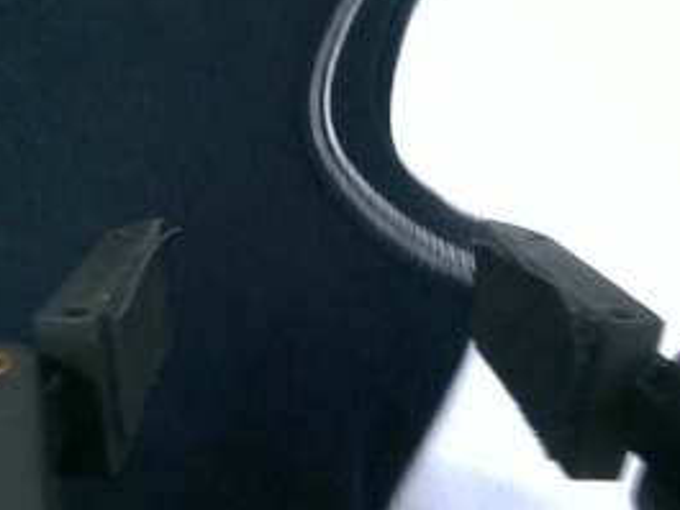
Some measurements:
estimated depth of the spot at (11, 229) ... 15.0 centimetres.
the spot at (296, 419) camera range ... 13.0 centimetres.
measured depth of the spot at (411, 257) ... 15.5 centimetres.
the spot at (542, 242) distance from viewpoint ... 9.8 centimetres.
front-most of the spot at (173, 52), the spot at (463, 239) ... The spot at (463, 239).
